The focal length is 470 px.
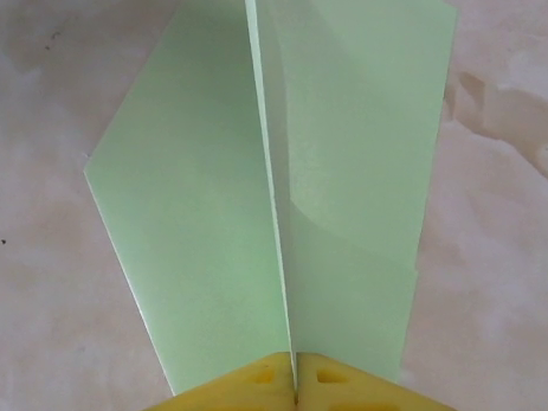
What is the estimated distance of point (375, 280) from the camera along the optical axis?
121 millimetres

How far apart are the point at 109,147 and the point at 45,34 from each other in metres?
0.057

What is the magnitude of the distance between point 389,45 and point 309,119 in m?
0.042

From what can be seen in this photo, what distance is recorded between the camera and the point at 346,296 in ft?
0.391

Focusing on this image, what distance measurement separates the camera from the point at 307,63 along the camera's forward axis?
0.502 feet

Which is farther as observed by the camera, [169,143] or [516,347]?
[169,143]

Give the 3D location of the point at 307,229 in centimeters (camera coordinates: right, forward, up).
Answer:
(0.9, 12.8, -0.6)

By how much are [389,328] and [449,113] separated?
2.86 inches

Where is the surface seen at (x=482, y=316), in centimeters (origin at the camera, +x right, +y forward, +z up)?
(5.4, 11.8, -2.9)

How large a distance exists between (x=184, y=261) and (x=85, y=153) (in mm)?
48

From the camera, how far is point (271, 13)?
163 millimetres

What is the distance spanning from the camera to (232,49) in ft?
0.525

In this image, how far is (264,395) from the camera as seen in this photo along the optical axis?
73mm

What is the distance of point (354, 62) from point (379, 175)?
0.043 metres

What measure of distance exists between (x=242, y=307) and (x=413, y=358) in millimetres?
45

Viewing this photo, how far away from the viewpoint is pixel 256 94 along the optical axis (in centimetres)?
15.0

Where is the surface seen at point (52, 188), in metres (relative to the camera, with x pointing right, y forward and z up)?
(-0.064, 0.137, 0.005)

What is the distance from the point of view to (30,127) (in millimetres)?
147

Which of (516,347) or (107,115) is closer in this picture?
(516,347)

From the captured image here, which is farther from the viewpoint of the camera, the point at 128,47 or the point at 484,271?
the point at 128,47

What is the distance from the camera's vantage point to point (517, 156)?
0.454ft
